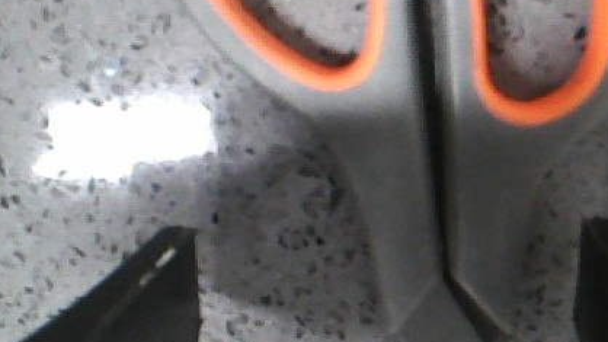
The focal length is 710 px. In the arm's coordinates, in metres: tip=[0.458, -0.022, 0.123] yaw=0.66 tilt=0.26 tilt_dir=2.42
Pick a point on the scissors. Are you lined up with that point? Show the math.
Scissors: at (450, 240)
Where the gripper would land: (395, 256)
Gap right in the image ≈ 0.010 m
Gap up in the image ≈ 0.003 m
Image right, in the arm's axes = (cos(yaw), sin(yaw)) = (cos(0.66), sin(0.66)) = (0.790, 0.613)
Image up, in the arm's axes = (-sin(yaw), cos(yaw)) = (-0.613, 0.790)
Move = gap right × image right + gap up × image up = 0.010 × (0.790, 0.613) + 0.003 × (-0.613, 0.790) = (0.006, 0.009) m
New position = tip + move = (0.458, -0.022) + (0.006, 0.009) = (0.464, -0.013) m
Length of the move = √(0.006² + 0.009²) = 0.011 m
Lined up (within 0.02 m)? 0.011 < 0.02, so yes
